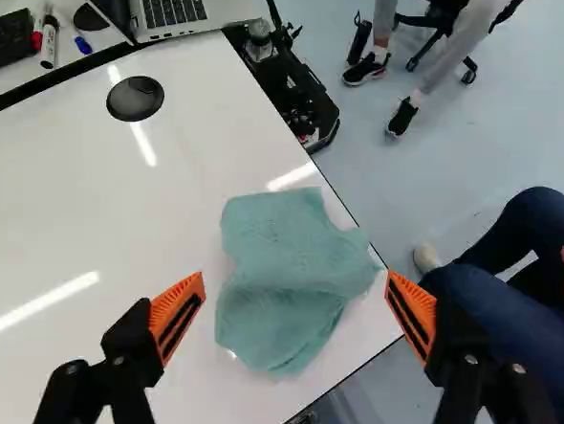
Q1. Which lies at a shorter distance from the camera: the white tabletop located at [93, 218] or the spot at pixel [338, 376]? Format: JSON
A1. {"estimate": "spot at pixel [338, 376]"}

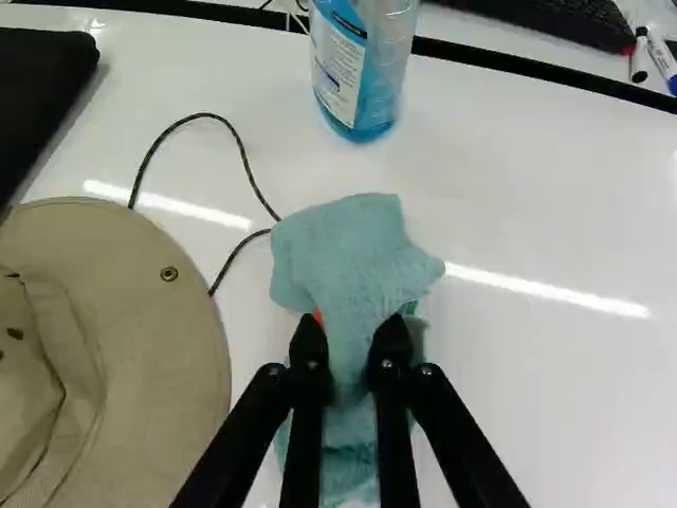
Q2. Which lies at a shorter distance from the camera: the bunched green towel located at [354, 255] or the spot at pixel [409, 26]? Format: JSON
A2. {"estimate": "bunched green towel located at [354, 255]"}

